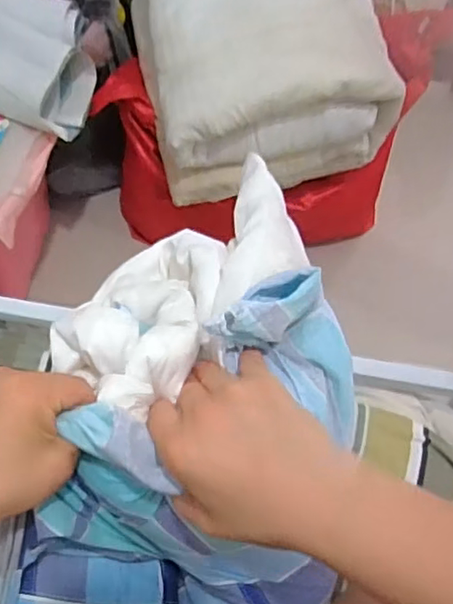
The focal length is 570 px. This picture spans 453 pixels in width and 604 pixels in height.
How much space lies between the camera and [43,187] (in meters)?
1.314

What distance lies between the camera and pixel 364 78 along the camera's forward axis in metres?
1.008

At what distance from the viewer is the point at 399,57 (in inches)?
48.81

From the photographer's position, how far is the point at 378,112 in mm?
1092

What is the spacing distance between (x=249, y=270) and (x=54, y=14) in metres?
0.840

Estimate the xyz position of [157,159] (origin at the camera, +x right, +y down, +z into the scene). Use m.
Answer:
(-0.144, -0.274, 1.197)

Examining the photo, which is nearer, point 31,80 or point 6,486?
point 6,486

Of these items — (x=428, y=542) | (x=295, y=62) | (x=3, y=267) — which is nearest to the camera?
(x=428, y=542)

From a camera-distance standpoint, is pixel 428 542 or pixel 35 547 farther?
pixel 35 547

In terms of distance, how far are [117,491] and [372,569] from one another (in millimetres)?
164

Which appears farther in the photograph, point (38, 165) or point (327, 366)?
point (38, 165)

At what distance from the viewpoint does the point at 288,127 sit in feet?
3.449

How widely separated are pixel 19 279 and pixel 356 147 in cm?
73.2

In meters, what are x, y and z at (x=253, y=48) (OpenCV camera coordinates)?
(0.032, -0.378, 0.980)

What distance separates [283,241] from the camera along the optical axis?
419 millimetres

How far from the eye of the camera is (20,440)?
30.2 cm

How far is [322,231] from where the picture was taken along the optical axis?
4.419 feet

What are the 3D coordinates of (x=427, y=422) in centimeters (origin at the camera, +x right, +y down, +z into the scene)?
(24.6, 15.5, 74.8)

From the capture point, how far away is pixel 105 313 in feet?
1.193

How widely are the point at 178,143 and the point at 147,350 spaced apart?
2.328ft

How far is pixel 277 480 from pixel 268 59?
828mm

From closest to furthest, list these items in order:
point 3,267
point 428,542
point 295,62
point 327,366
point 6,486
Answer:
point 428,542, point 6,486, point 327,366, point 295,62, point 3,267

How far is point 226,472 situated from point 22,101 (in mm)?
917
